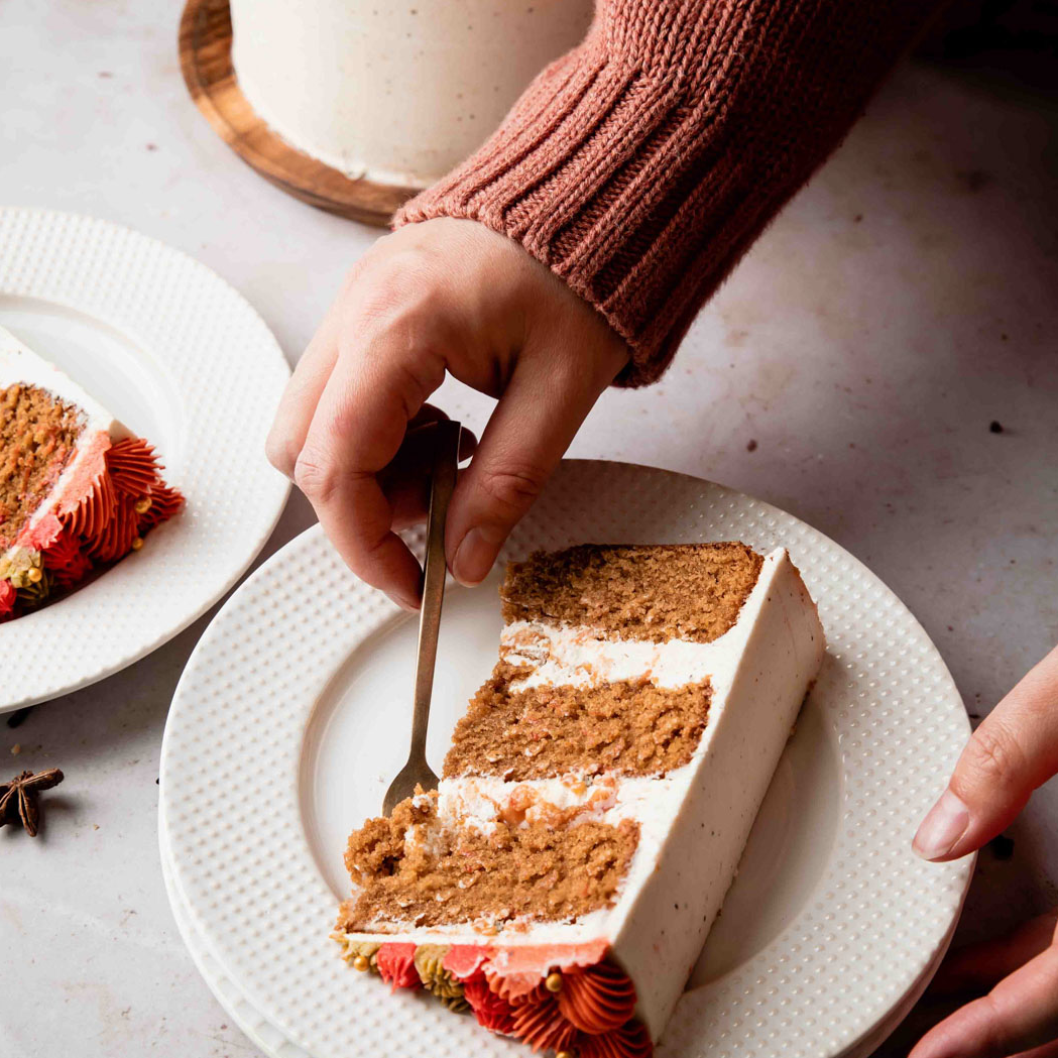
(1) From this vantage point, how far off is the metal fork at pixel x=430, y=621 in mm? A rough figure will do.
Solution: 477 mm
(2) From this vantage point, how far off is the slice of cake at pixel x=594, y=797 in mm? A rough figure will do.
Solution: 446 mm
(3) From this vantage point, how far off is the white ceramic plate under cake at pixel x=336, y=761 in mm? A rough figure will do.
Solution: 475 mm
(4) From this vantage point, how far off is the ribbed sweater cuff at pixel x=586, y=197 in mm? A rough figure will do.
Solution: 476 mm
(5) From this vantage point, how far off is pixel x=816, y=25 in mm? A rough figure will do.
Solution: 485 mm
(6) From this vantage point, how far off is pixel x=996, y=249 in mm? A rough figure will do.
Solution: 629 mm
